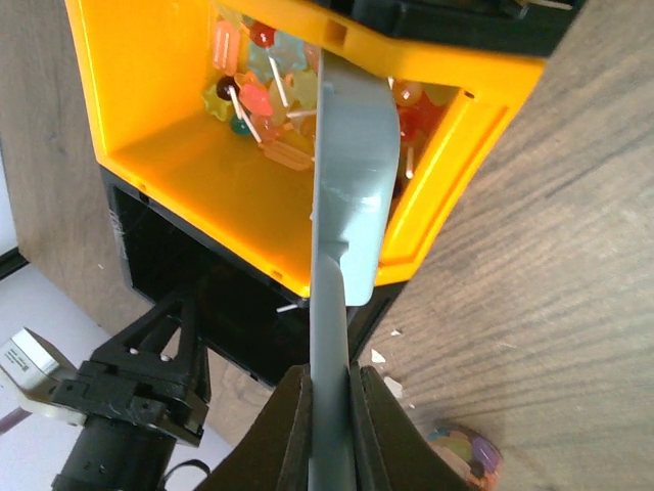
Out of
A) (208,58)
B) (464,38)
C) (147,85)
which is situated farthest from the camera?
(208,58)

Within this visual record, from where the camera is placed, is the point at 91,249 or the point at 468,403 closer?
the point at 468,403

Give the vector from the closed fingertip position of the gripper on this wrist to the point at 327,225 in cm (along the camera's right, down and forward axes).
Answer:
(-0.1, -4.0, 2.2)

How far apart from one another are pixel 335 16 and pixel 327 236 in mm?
66

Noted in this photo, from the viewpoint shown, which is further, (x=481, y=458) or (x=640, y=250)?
(x=481, y=458)

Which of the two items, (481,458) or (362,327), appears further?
(481,458)

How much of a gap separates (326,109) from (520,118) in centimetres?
11.4

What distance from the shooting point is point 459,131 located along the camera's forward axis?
0.149 meters

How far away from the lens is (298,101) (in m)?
0.214

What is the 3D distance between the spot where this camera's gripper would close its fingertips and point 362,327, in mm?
141

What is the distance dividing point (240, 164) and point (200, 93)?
0.054 m

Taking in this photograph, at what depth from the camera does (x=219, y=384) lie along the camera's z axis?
21.87 inches

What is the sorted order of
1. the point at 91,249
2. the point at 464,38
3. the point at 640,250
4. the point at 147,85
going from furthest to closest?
the point at 91,249 > the point at 147,85 > the point at 640,250 > the point at 464,38

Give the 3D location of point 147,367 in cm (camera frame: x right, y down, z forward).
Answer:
(-11.0, 7.6, 24.6)

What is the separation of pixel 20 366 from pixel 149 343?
0.253 ft

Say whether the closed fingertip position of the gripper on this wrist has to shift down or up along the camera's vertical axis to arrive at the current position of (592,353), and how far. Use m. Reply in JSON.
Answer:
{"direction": "down", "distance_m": 0.027}

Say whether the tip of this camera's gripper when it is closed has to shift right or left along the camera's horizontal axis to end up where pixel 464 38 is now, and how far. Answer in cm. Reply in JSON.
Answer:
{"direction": "right", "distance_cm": 4.0}

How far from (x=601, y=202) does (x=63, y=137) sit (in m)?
0.441

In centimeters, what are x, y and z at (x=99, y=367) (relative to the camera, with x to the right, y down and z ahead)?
(-13.8, 7.5, 24.1)

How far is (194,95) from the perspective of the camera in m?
0.239

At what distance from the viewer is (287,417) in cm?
6.8

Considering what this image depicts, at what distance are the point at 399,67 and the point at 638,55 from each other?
98 millimetres

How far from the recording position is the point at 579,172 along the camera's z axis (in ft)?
0.578

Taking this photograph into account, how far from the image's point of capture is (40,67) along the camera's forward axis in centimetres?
33.8

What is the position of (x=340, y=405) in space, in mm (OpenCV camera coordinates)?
(3, 33, 81)

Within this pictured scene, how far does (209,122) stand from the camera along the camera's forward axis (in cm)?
24.8

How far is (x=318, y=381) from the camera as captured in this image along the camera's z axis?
0.279ft
